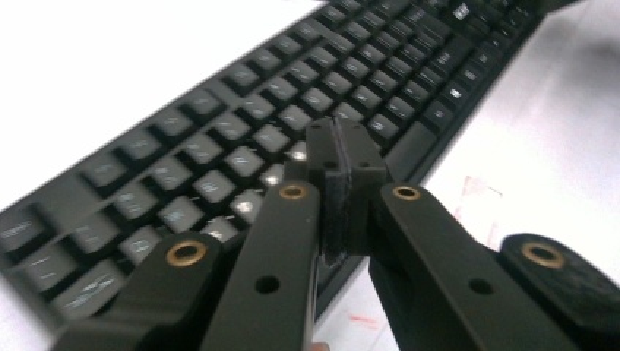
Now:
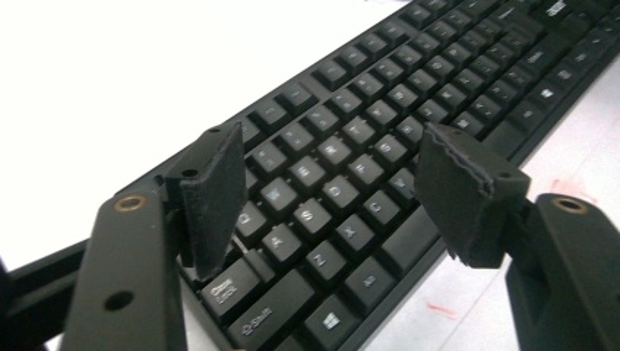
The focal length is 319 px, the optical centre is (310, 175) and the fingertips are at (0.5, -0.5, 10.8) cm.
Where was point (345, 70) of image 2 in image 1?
[258, 75]
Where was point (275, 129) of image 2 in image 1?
[177, 141]
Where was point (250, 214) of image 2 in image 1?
[149, 239]
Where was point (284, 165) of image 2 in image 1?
[188, 182]
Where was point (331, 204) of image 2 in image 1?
[241, 221]
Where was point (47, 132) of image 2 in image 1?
out of view
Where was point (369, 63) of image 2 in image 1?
[282, 66]
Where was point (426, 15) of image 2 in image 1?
[341, 16]
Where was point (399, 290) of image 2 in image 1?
[319, 305]
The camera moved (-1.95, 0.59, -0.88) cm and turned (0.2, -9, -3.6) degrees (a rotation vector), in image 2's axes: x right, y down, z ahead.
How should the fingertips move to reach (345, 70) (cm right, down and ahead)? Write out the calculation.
Match in image 1: (258, 75)
Lens distortion: small
With the camera's turn undone = (258, 75) rotated by (-0.2, 9, 3.6) degrees = (315, 76)
Parallax in x = 315 - 345 = -30 px
Pixels from centre = 315 - 310 = 5 px
Depth = (focal length · move right - pixels from centre · move ahead) / parallax = (319 · (-1.95) - 5 · (-0.88)) / (-30) = (-622.05 - (-4.4)) / (-30) = -617.65 / (-30) = 20.6 cm
Right of the camera = (x - centre x) · depth / focal length = (345 - 310) · 20.6 / 319 = 2.3 cm
Down from the camera = (y - centre y) · depth / focal length = (70 - 175) · 20.6 / 319 = -6.8 cm
From the fingertips = (right, down, depth) - fingertips = (2.3, -6.8, 20.6) - (0.5, -0.5, 10.8) = (1.8, -6.3, 9.8) cm
If I closed now, would that point be between the fingertips? no
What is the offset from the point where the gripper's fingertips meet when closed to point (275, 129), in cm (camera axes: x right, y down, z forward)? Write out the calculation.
Match in image 1: (177, 141)
Lens distortion: small
With the camera's turn undone = (177, 141) rotated by (-0.2, 9, 3.6) degrees = (235, 137)
Parallax in x = 235 - 275 = -40 px
Pixels from centre = 235 - 310 = -75 px
Depth = (focal length · move right - pixels from centre · move ahead) / parallax = (319 · (-1.95) - (-75) · (-0.88)) / (-40) = (-622.05 - 66) / (-40) = -688.05 / (-40) = 17.2 cm
Right of the camera = (x - centre x) · depth / focal length = (275 - 310) · 17.2 / 319 = -1.9 cm
Down from the camera = (y - centre y) · depth / focal length = (129 - 175) · 17.2 / 319 = -2.5 cm
From the fingertips = (right, down, depth) - fingertips = (-1.9, -2.5, 17.2) - (0.5, -0.5, 10.8) = (-2.4, -2.0, 6.4) cm
If I closed now, would that point be between the fingertips? no
